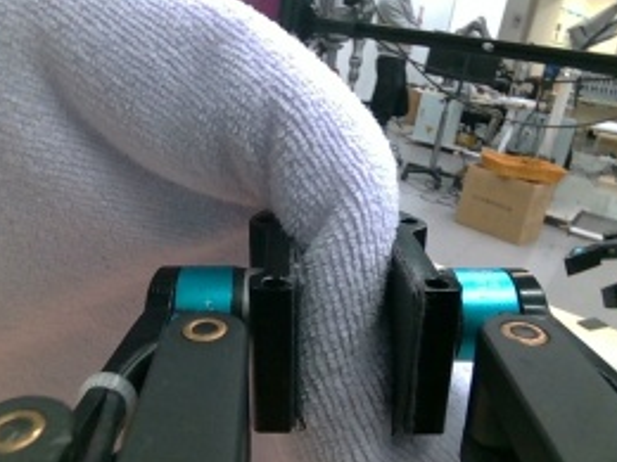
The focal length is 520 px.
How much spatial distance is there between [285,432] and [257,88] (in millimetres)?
58

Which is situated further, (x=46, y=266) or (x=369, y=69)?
(x=369, y=69)

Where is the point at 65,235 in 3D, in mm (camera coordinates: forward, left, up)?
(108, 52, -1)

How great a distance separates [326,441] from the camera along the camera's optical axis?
87 millimetres

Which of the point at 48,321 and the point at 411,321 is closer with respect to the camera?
the point at 411,321

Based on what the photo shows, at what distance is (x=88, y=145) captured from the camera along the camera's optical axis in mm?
98

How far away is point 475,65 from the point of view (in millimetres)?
4060

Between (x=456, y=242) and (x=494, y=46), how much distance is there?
5.989ft

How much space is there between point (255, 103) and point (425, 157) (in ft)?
15.627

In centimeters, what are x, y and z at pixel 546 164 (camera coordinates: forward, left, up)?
(305.3, -138.2, 38.8)

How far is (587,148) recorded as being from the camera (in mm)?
4694

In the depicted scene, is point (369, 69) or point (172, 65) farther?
point (369, 69)

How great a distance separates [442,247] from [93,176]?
2.835 meters

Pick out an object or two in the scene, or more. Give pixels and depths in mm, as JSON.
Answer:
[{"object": "towel", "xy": [136, 200], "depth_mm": 106}]

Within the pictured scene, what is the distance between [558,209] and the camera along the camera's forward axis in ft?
12.459

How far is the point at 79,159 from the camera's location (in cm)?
9.9

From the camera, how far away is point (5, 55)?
9.2 cm

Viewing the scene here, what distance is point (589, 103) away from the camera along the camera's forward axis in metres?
4.430
